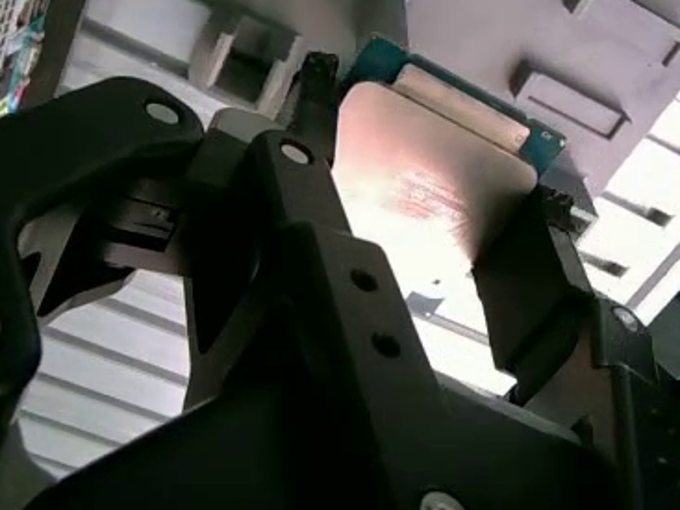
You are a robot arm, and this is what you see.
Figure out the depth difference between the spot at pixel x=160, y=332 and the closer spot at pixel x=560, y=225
32.1 centimetres.

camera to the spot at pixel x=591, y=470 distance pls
8.7 centimetres.

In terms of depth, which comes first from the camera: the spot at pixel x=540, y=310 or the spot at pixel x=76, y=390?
The spot at pixel x=540, y=310.

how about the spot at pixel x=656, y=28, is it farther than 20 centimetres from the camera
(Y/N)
Y.

